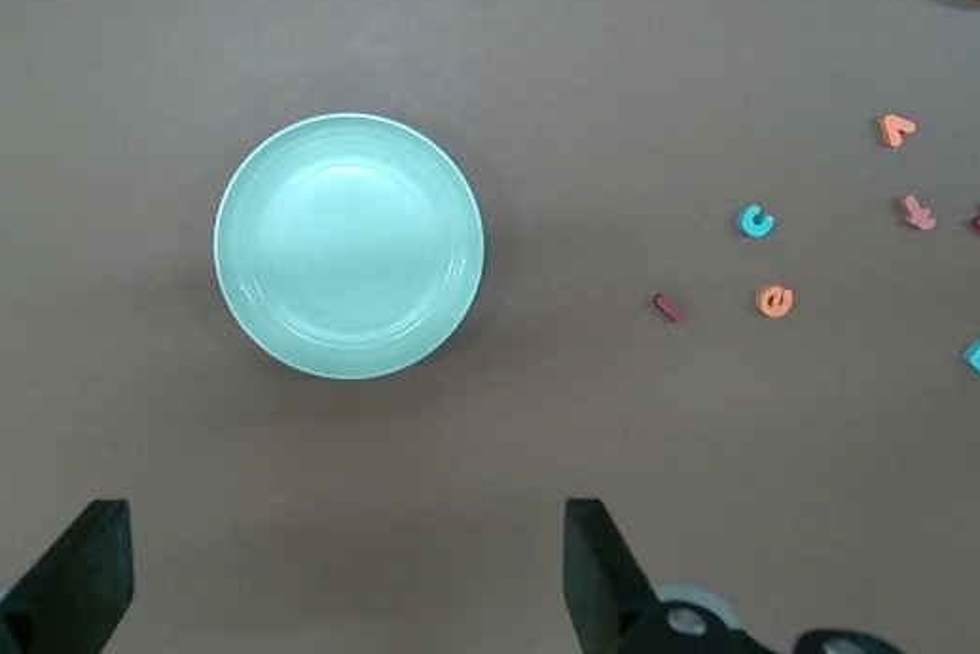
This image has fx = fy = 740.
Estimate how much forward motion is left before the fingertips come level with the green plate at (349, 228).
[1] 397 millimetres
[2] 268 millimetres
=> 1
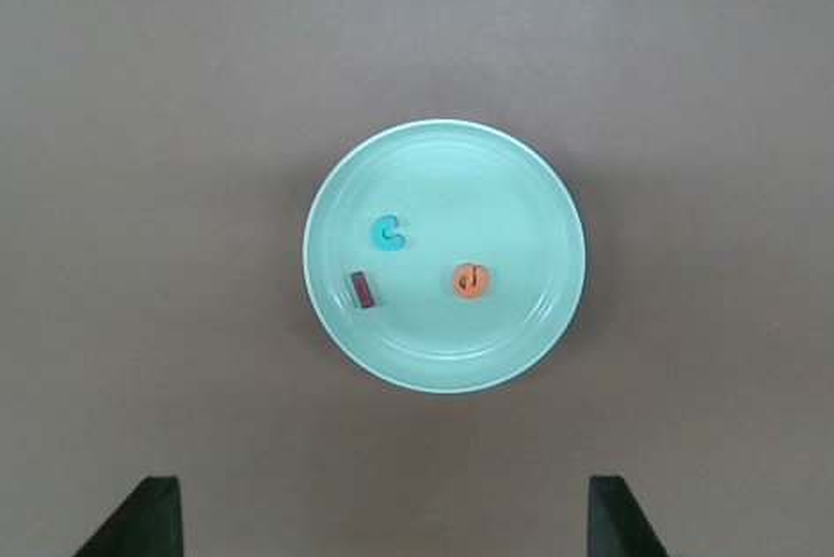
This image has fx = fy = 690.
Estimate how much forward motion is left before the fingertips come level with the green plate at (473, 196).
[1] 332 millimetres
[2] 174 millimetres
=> 1
